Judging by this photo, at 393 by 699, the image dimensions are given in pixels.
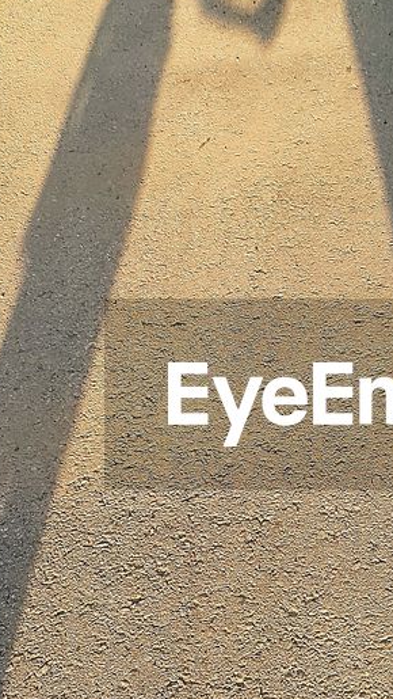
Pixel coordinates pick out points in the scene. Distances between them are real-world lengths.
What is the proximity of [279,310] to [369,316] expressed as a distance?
0.32 m

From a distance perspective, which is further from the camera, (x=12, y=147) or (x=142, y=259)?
(x=12, y=147)

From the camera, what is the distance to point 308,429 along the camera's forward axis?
3720mm

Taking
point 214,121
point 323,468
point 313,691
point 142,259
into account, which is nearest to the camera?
point 313,691

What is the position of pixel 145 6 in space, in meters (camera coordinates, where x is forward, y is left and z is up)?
(6.99, 0.29, 1.95)

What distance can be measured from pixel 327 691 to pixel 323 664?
83mm

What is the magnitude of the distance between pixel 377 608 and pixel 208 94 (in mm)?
3426

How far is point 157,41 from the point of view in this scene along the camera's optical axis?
6.54 m

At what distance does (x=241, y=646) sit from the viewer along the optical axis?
10.00 ft

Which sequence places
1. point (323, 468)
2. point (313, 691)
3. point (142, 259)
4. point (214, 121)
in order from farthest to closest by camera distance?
point (214, 121) > point (142, 259) > point (323, 468) > point (313, 691)

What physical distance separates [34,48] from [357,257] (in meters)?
3.03

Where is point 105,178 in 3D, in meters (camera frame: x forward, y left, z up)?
(5.32, 0.40, 0.74)

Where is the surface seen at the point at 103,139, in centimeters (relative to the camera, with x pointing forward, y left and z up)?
(565, 43, 97)

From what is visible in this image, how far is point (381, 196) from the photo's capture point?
4841 mm

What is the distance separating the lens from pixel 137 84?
20.0 feet

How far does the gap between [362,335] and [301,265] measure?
1.74ft

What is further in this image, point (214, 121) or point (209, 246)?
point (214, 121)

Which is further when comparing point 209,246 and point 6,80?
point 6,80

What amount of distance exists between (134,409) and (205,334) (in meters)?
0.43

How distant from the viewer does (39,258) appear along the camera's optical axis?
15.9 ft

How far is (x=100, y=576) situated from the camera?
333 cm

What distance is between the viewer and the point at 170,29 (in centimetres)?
666

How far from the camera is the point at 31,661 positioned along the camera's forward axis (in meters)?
3.12
